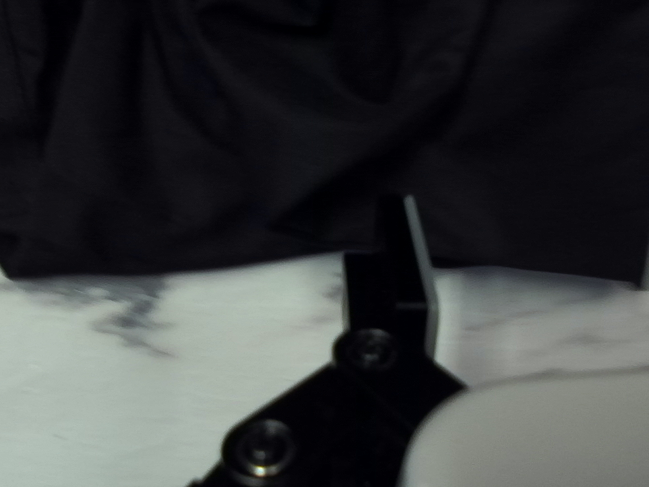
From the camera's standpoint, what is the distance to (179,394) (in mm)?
298

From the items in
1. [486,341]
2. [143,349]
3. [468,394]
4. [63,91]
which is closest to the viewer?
[468,394]

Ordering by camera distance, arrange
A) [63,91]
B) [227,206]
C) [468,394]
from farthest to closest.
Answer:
[227,206]
[63,91]
[468,394]

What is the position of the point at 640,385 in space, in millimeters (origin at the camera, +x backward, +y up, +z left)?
(-81, -16, -35)

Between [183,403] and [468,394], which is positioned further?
[183,403]

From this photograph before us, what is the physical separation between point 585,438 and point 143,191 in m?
0.211

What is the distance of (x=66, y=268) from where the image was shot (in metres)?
0.262

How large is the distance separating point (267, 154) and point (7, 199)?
0.323 feet

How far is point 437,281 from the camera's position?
0.301 meters

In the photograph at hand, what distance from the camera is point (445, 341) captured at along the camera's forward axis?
1.013 ft

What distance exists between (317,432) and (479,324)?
0.219 m

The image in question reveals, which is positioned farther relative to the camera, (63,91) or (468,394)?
(63,91)

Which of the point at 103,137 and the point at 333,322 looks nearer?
the point at 103,137

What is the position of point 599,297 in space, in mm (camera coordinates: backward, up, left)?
(-314, -24, -120)

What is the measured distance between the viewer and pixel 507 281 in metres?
0.307

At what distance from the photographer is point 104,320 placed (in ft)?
0.936

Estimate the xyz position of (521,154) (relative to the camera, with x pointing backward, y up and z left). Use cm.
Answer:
(-27.8, 3.5, -7.7)

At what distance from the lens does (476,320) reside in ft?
1.011

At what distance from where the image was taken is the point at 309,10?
9.74 inches

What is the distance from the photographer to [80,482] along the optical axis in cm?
30.2

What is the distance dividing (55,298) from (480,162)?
175 mm

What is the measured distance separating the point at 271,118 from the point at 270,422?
16.7 cm

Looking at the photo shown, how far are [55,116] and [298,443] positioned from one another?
0.188 m
